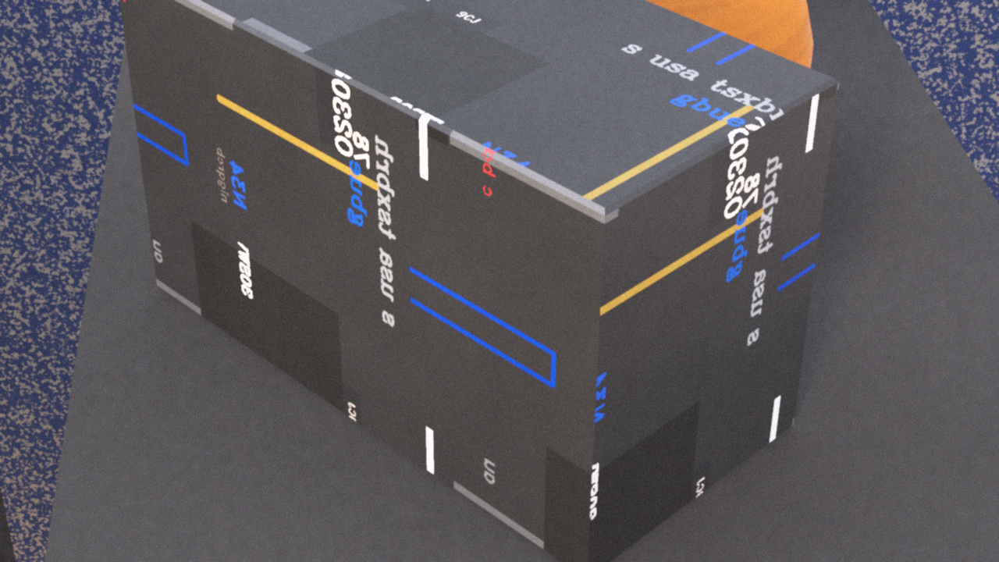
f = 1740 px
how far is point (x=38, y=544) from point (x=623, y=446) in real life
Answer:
86.7 cm
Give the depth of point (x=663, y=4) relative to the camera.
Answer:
37.5 cm
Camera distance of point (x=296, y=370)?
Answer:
36.1 cm
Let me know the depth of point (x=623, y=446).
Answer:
30.6 cm
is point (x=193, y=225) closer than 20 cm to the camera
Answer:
no
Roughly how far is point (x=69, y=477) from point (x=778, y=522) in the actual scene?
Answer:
13.8 cm
